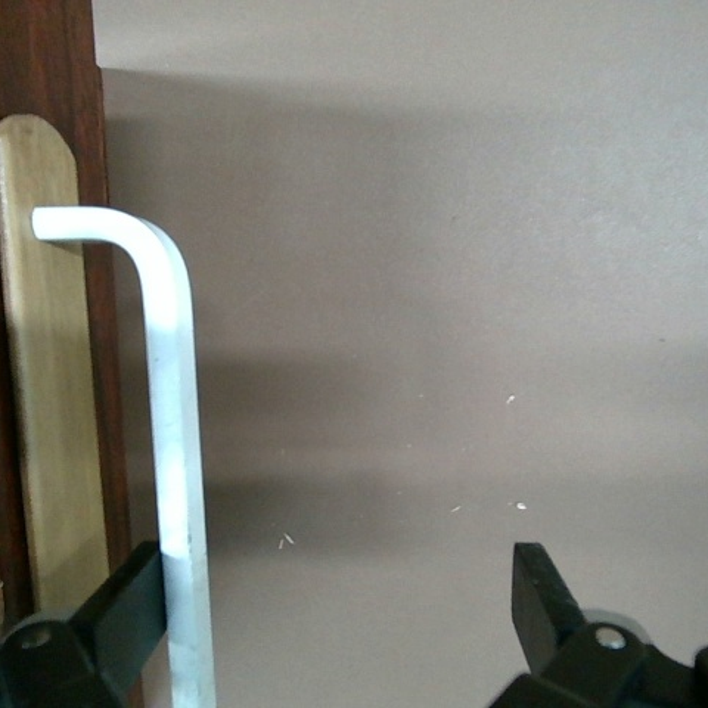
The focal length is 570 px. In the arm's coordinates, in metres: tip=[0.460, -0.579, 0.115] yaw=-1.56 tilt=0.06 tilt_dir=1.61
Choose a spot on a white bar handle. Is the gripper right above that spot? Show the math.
White bar handle: at (161, 269)
Going straight down, the gripper lands at: (374, 461)
Gap right in the image ≈ -0.037 m
Gap up in the image ≈ 0.086 m
Image right, in the arm's axes = (cos(yaw), sin(yaw)) = (cos(-1.56), sin(-1.56)) = (0.011, -1.000)
Image up, in the arm's axes = (-sin(yaw), cos(yaw)) = (1.000, 0.011)
Move = gap right × image right + gap up × image up = -0.037 × (0.011, -1.000) + 0.086 × (1.000, 0.011) = (0.086, 0.038) m
New position = tip + move = (0.460, -0.579) + (0.086, 0.038) = (0.546, -0.541) m
Distance to move = √(0.086² + 0.038²) = 0.094 m
Lined up (within 0.02 m)? 0.094 ≥ 0.02, so no
